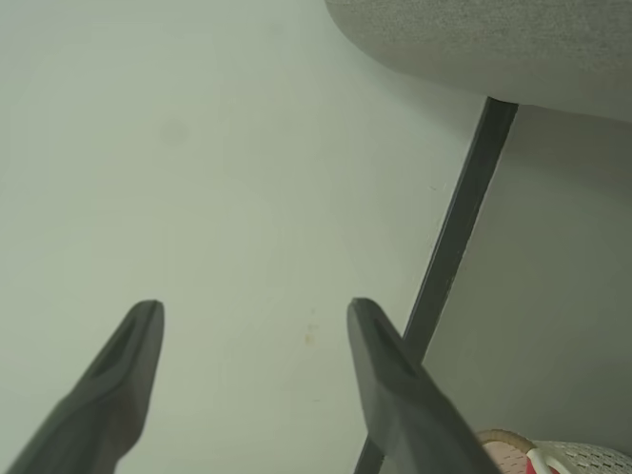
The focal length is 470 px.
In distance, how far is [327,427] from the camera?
0.78 m

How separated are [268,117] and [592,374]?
0.46 meters

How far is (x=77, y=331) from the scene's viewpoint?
1.896 ft

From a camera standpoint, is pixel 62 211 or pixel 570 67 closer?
pixel 570 67

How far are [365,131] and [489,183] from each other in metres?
0.20

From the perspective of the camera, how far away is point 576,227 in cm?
55.6

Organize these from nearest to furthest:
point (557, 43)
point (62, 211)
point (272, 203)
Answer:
point (557, 43) → point (62, 211) → point (272, 203)

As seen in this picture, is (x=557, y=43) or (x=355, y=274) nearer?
(x=557, y=43)

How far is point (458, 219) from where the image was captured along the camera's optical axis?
2.283ft

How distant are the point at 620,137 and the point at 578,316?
19.4 centimetres

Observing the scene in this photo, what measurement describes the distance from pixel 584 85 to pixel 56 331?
0.60m

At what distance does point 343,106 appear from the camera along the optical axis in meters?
0.59

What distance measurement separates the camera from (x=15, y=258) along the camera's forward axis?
520 millimetres

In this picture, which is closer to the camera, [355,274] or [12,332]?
[12,332]

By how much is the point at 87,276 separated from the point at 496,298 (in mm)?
538

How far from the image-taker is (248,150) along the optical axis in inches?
22.33

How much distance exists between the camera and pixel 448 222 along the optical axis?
0.69 m

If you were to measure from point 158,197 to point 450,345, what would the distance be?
0.48 m

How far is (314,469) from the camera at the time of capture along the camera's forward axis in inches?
31.99

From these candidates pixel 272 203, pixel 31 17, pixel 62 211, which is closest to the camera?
pixel 31 17

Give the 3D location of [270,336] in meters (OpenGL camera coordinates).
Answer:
(-0.066, -0.146, -0.676)

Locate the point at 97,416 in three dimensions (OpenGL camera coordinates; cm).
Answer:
(-3.9, -3.2, -7.7)

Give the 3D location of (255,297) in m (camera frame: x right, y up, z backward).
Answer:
(-0.083, -0.084, -0.644)
